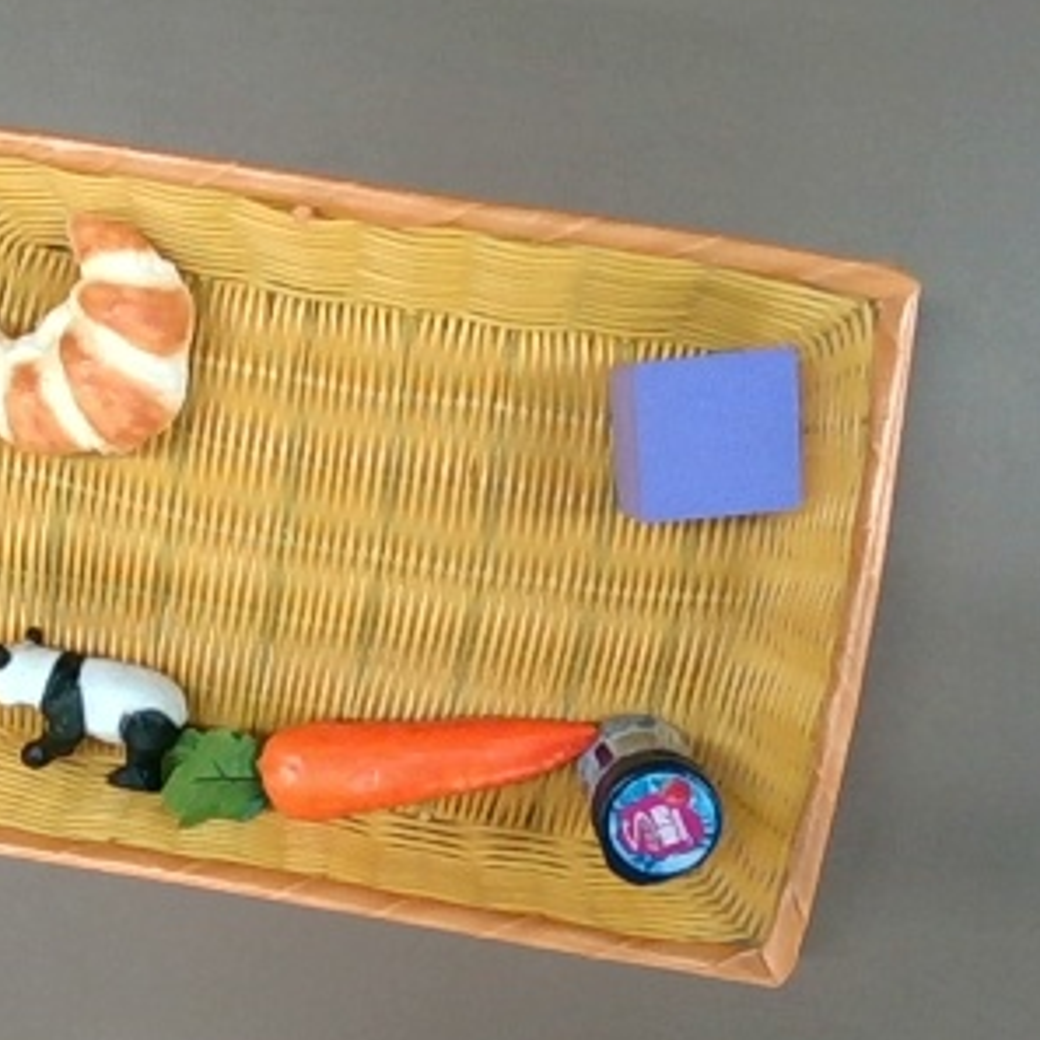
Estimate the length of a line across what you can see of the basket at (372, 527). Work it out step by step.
True size ≈ 27.9 cm
Edges: (297, 901), (406, 195)
Size in pixels = sqrt((406 - 297)^2 + (901 - 195)^2) = 714 px
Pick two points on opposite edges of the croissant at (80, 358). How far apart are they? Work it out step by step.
True size ≈ 9.6 cm
Edges: (0, 434), (174, 271)
Size in pixels = sqrt((174 - 0)^2 + (434 - 271)^2) = 238 px
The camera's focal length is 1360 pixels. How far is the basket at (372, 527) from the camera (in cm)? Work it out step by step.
Distance from the camera = focal length * true size / size in pixels = 1360 * 27.9 / 714 = 53.1 cm
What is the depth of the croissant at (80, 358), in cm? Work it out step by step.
Distance from the camera = focal length * true size / size in pixels = 1360 * 9.6 / 238 = 54.9 cm
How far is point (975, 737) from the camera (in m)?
0.593
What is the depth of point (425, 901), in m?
0.556
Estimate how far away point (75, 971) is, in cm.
63.3
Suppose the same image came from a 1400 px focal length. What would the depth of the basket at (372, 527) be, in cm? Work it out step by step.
Distance from the camera = focal length * true size / size in pixels = 1400 * 27.9 / 714 = 54.7 cm
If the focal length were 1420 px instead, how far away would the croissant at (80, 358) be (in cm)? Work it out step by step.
Distance from the camera = focal length * true size / size in pixels = 1420 * 9.6 / 238 = 57.3 cm
